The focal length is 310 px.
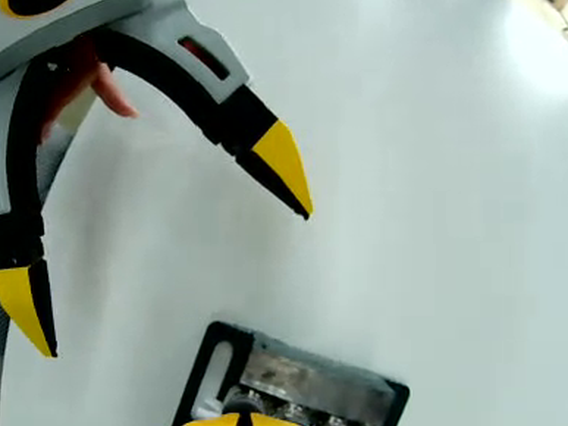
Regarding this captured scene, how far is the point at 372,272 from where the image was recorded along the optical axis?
19.7 cm

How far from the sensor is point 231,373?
0.552ft

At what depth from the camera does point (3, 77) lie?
7.8 centimetres

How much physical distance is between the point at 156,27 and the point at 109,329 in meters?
0.18

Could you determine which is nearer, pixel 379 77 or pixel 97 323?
pixel 97 323

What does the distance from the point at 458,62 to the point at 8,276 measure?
408 millimetres

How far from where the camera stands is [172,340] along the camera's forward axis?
6.91 inches

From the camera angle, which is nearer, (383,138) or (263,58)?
(383,138)

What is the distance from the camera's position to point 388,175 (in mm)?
221

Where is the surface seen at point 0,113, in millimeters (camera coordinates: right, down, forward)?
(-108, -47, 81)

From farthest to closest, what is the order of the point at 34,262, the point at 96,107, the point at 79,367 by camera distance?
the point at 96,107 → the point at 79,367 → the point at 34,262

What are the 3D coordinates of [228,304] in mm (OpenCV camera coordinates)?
(-34, 57, 185)

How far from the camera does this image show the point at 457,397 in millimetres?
173

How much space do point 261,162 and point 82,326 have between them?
0.17 metres

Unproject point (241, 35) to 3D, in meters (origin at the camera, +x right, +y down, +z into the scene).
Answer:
(-0.033, -0.170, 0.261)

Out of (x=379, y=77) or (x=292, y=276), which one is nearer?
(x=292, y=276)

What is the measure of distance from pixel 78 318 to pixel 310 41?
302mm

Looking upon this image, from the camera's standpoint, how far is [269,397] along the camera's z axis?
131 millimetres

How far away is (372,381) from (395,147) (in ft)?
0.55

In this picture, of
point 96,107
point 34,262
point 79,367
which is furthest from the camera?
point 96,107

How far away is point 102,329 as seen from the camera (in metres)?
0.17

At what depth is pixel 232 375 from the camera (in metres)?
0.17

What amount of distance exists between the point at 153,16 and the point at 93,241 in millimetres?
159
